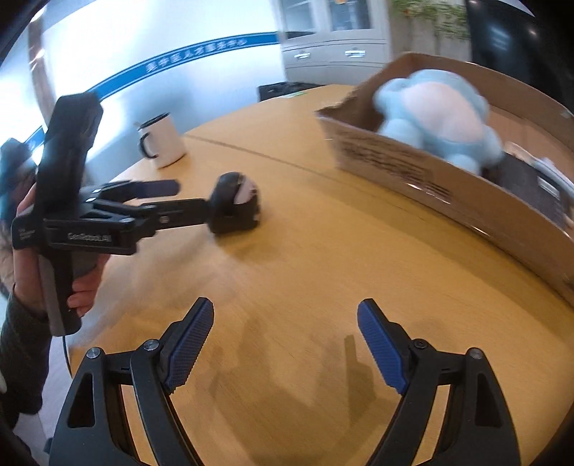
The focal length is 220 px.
Of the two, the spot at [372, 247] and the spot at [203, 103], which one is farther back? Answer in a sentence.
That would be the spot at [203, 103].
What's the depth of the spot at [193, 74] in this frame in centimeters? No need to be exact. Answer in a sentence.
I'd estimate 101 cm.
Straight-line distance, the spot at [193, 74] to the spot at [203, 103] in centimeters? No need to be exact. Tell me briefly.
roughly 23 cm
Please tell me the depth of the spot at [260, 90] as seen from the camera. Answer in centimeters. No need to be exact. Answer in a sentence.
The camera is 121 cm from the spot at [260, 90].
